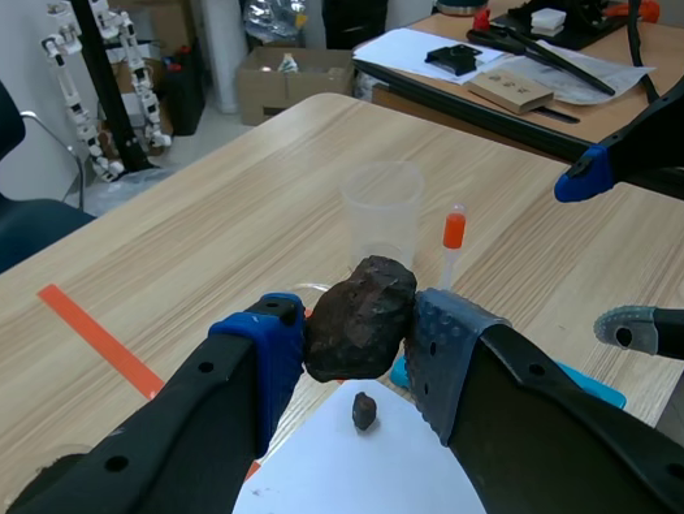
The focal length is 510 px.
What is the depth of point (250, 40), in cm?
218.9
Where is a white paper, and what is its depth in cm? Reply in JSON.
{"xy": [402, 50], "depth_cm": 88.5}
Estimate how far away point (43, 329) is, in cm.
49.6
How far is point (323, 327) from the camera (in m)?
0.149
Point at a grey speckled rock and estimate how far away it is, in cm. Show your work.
Position in the image: (359, 323)
Opposite edges: (331, 379), (391, 259)
Span in pixels = sqrt((391 - 331)^2 + (379 - 259)^2) = 134 px
Actual span ≈ 4.0 cm
Distance = focal length * actual span / span in pixels = 510 * 4.0 / 134 = 15.2 cm
